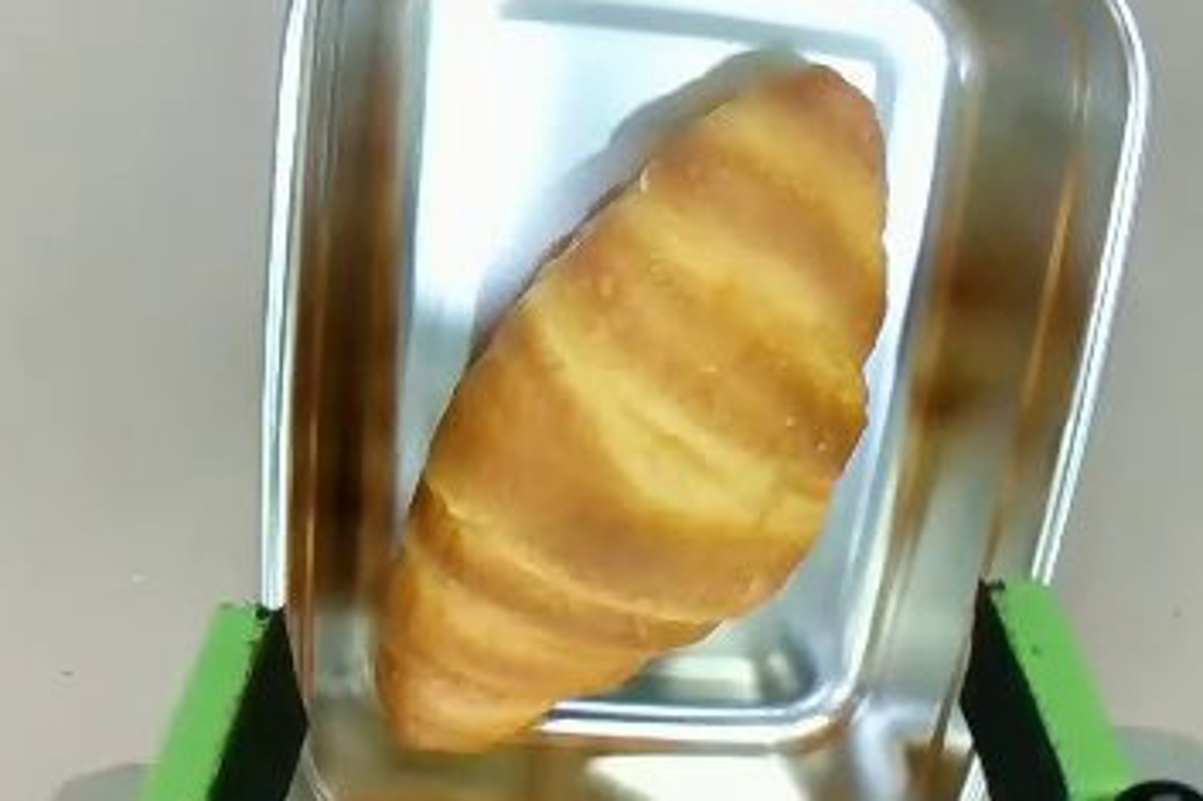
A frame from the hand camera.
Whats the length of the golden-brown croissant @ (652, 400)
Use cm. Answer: 14.3 centimetres
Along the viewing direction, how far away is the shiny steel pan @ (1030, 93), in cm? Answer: 20.1 centimetres
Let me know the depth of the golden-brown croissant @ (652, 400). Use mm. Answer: 193 millimetres
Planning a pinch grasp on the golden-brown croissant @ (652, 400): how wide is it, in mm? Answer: 67 millimetres
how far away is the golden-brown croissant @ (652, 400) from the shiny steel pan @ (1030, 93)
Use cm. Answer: 8.4 centimetres
